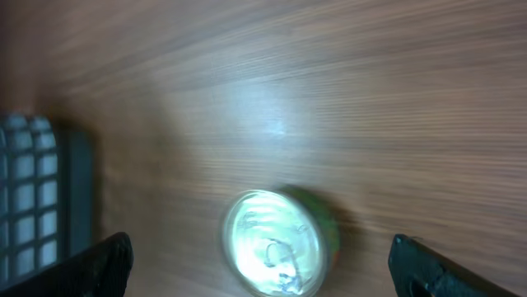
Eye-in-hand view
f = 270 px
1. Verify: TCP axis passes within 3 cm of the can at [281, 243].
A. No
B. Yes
A. No
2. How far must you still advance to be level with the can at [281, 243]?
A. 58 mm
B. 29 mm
A. 58 mm
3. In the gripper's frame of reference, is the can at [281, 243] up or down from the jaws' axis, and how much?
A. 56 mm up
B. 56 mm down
B. 56 mm down
